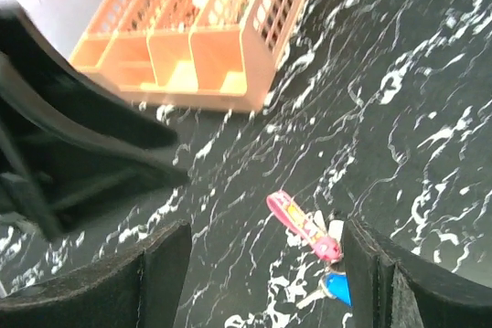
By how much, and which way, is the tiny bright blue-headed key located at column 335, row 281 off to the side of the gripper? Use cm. right: 5.7
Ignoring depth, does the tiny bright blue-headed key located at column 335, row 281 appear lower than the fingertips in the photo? yes
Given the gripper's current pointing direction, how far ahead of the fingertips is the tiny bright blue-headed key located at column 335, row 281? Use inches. 2.6
